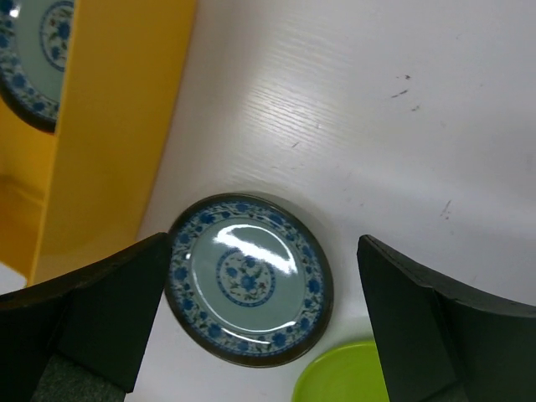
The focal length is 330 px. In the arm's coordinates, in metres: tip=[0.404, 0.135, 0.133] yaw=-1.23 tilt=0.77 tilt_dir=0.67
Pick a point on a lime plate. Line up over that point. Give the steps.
Lime plate: at (345, 374)
Where the gripper would land: (311, 203)
Gap right in the image ≈ 0.031 m
Gap up in the image ≈ -0.137 m
Image right, in the arm's axes = (cos(yaw), sin(yaw)) = (cos(-1.23), sin(-1.23)) = (0.334, -0.942)
Image up, in the arm's axes = (-sin(yaw), cos(yaw)) = (0.942, 0.334)
Move = gap right × image right + gap up × image up = 0.031 × (0.334, -0.942) + (-0.137) × (0.942, 0.334) = (-0.119, -0.075) m
Target = tip + move = (0.404, 0.135) + (-0.119, -0.075) = (0.285, 0.060) m
Distance to move = √((-0.119)² + (-0.075)²) = 0.141 m
Lined up before moving (within 0.02 m)? 0.141 ≥ 0.02, so no
